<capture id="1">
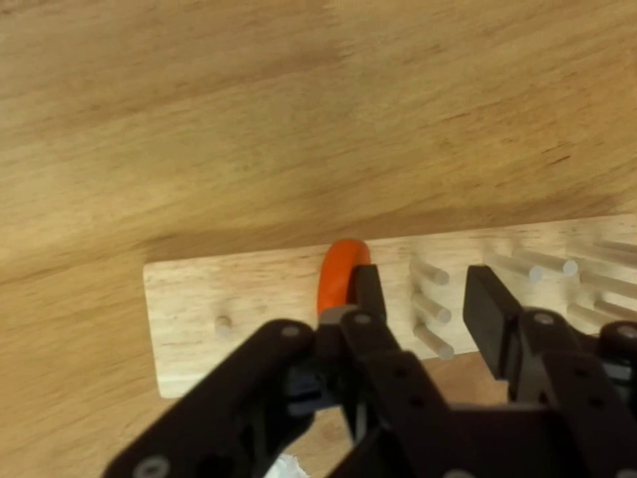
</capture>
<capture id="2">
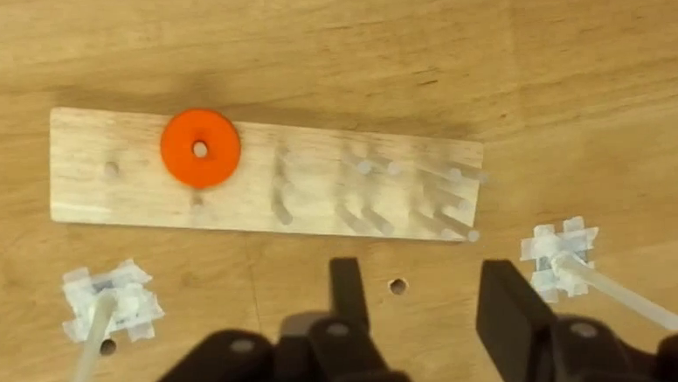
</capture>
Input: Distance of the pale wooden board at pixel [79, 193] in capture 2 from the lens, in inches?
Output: 11.6 inches
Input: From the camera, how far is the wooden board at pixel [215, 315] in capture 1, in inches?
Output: 7.5 inches
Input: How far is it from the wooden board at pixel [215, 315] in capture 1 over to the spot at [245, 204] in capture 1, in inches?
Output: 1.8 inches
